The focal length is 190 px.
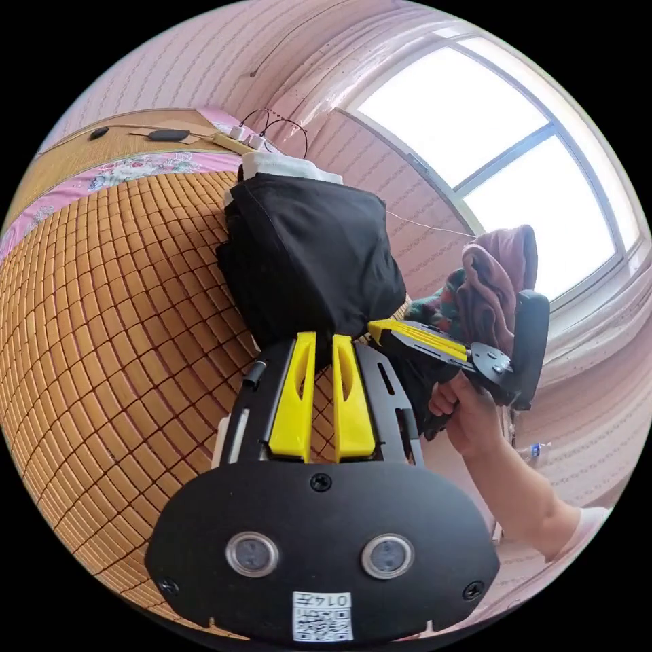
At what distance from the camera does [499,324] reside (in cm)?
23.4

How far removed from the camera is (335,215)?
8.08 inches

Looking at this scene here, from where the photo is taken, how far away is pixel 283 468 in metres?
0.049

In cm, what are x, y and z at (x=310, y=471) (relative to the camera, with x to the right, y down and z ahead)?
(-0.5, 4.1, 4.8)

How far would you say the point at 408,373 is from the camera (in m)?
0.345

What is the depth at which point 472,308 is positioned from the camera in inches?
10.35

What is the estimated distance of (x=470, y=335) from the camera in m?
0.278

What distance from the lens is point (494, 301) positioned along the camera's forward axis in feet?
0.759

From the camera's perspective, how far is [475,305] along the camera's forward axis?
10.10 inches

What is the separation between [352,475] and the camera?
0.155 ft
